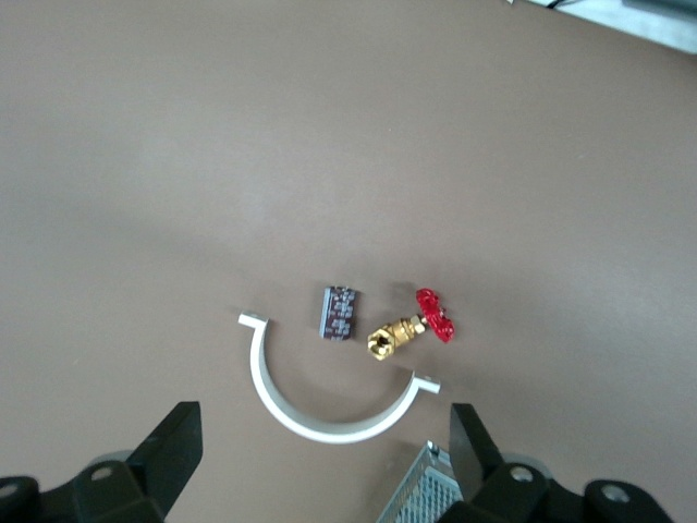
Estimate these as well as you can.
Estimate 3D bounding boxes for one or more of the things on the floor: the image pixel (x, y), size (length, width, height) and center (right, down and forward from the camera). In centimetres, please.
- brass valve: [381, 344]; [7.4, 4.7, 4.7]; [5.1, 5.8, 38.3] cm
- white curved plastic handle: [306, 426]; [19.3, 9.8, 2.3]; [-2.2, 12.2, 40.5] cm

